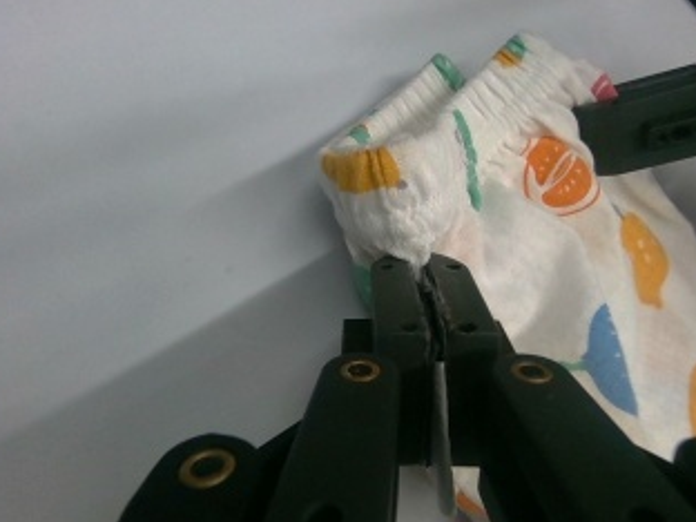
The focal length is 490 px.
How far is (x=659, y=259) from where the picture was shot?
0.559ft

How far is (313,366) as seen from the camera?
0.108 m

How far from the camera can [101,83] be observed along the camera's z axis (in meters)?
0.118

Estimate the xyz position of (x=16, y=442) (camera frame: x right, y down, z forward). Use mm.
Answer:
(-55, 30, 83)

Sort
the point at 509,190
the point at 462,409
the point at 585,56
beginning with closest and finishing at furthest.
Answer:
the point at 462,409 → the point at 509,190 → the point at 585,56

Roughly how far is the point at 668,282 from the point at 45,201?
19.0 centimetres

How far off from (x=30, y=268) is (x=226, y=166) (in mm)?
48

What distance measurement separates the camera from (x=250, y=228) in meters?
0.117

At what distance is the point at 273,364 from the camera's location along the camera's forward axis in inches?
4.12

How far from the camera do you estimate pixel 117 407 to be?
0.296 feet

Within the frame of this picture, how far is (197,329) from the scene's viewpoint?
0.102m

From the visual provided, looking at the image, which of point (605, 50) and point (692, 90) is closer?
point (692, 90)

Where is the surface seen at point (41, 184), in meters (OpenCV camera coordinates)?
(-0.063, -0.016, 0.103)

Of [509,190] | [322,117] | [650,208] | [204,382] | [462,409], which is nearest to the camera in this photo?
[462,409]

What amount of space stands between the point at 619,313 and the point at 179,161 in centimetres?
12.7

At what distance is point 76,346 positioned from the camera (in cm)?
9.2

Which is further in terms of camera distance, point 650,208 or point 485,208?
point 650,208

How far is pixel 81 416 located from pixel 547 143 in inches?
4.72

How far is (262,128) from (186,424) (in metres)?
0.077

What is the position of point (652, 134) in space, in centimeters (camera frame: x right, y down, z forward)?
(8.4, -3.5, 12.9)

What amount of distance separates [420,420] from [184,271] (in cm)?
6.0

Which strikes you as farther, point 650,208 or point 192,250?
point 650,208

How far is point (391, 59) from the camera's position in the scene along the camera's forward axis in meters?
0.165
